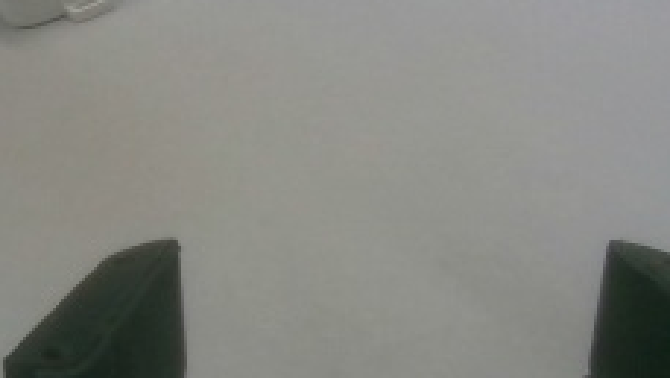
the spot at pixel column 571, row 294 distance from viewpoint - 18.7 centimetres
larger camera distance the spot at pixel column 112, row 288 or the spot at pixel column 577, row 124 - the spot at pixel column 577, row 124
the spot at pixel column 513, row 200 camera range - 21.3 centimetres
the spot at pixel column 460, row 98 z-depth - 24.9 centimetres
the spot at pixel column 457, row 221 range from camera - 20.7 centimetres
